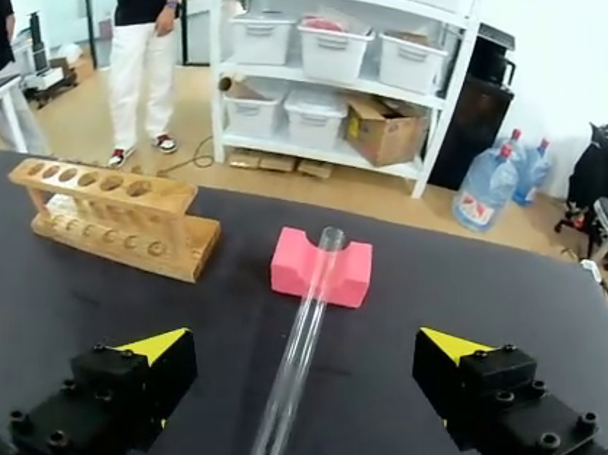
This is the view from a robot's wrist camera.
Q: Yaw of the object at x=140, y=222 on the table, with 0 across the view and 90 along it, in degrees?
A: Around 9°
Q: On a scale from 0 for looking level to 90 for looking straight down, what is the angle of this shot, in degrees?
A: Around 45°
